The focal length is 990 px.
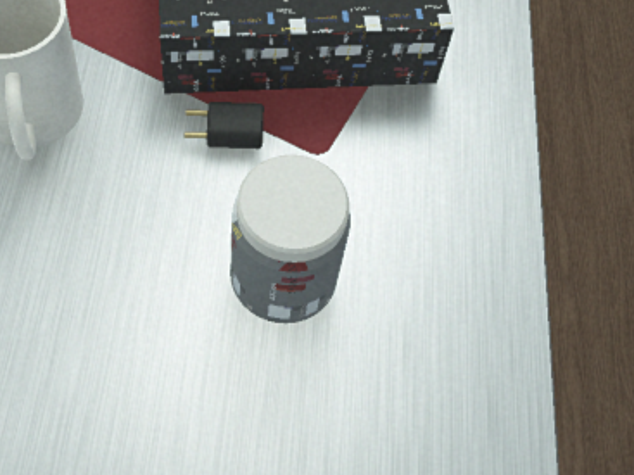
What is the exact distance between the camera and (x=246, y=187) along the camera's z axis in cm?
56.9

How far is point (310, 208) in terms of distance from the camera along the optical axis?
567mm

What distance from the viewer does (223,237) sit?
668mm

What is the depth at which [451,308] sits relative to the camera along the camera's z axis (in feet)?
2.16

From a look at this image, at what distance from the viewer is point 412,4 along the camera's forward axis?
27.12 inches

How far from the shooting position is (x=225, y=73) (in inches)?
27.58

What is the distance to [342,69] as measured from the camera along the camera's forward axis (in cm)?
71.2

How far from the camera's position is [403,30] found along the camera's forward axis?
26.70 inches

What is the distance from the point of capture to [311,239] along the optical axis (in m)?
0.56
